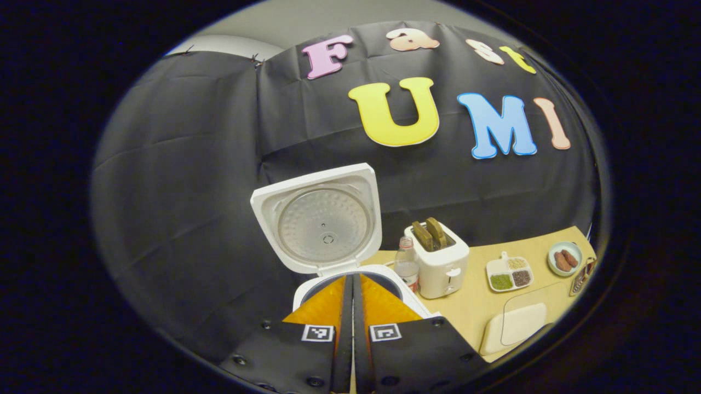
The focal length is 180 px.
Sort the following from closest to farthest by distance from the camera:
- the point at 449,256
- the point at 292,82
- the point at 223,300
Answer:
the point at 449,256, the point at 223,300, the point at 292,82

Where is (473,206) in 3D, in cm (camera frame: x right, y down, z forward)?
(51.6, 3.5, 61.3)

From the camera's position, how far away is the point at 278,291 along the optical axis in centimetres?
74.2

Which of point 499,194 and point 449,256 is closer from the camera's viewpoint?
point 449,256

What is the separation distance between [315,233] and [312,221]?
1.46 inches

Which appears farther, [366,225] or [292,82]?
[292,82]

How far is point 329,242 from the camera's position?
393 millimetres

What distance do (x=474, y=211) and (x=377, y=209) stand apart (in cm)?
53.0

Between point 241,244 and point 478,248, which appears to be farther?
point 241,244

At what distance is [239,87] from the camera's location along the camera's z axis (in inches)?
26.27

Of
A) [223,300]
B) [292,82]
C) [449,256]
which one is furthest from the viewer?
[292,82]

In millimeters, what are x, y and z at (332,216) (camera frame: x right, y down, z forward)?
(-41, 41, 369)

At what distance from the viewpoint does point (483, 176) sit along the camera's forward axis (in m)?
0.556

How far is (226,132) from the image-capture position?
0.636m

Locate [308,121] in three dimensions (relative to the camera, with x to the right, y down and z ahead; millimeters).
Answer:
(-209, -424, 740)

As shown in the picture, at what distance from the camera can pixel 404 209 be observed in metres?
0.732

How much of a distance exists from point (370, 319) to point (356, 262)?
1.171ft

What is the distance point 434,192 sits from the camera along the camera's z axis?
0.661m

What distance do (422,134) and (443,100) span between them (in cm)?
19.8

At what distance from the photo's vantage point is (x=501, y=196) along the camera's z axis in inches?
21.35

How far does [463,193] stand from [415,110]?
429 mm

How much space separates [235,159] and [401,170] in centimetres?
76.8

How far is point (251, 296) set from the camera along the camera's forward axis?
59.5 cm
